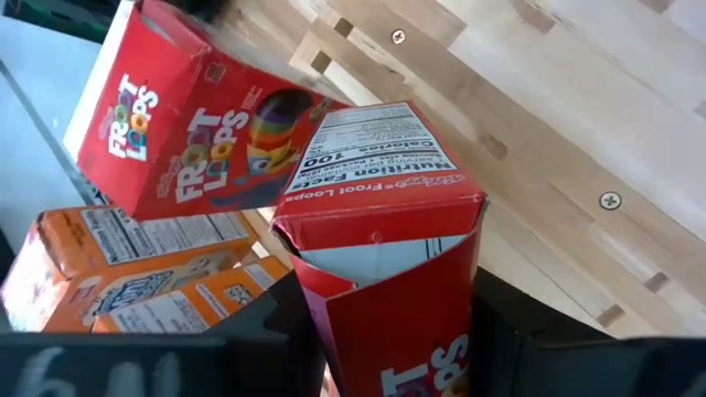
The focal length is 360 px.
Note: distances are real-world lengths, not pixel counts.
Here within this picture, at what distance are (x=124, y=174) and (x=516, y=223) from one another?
0.583 feet

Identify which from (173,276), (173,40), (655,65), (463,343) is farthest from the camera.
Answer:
(173,276)

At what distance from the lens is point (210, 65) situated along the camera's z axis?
0.105 metres

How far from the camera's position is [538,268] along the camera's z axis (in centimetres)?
18.4

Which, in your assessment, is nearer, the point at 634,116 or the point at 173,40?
the point at 173,40

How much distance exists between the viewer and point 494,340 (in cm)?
6.8

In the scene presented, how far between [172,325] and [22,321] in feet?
0.262

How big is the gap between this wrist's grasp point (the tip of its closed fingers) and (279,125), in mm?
72

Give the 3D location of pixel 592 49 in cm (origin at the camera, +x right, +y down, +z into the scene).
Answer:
(11.3, -7.3, 16.8)

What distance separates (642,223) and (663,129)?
43mm

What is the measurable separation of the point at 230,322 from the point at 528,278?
0.556 ft

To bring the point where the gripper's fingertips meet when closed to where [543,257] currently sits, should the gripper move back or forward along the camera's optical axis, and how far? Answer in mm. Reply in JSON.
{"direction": "forward", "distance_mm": 73}

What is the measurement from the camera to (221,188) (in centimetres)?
14.4

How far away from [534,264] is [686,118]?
9.1cm

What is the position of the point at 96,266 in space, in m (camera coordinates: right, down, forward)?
(-0.123, 0.031, 0.168)

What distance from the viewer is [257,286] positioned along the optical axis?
0.731ft

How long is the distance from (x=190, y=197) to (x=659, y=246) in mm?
204

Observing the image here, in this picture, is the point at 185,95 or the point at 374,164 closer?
the point at 374,164

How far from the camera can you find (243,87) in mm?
119

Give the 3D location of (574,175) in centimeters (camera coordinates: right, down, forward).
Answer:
(10.8, -1.3, 17.5)

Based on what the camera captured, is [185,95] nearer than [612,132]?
Yes

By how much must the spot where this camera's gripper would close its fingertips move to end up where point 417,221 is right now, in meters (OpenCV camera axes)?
(0.000, -0.016, -0.051)

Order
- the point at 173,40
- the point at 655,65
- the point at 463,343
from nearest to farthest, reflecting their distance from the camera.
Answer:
the point at 463,343
the point at 173,40
the point at 655,65

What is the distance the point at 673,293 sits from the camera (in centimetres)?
15.9

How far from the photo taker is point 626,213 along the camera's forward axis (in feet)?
0.543

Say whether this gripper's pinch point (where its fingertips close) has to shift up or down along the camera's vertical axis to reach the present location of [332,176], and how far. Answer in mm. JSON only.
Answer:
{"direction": "up", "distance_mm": 24}

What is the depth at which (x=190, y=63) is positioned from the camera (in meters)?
0.102
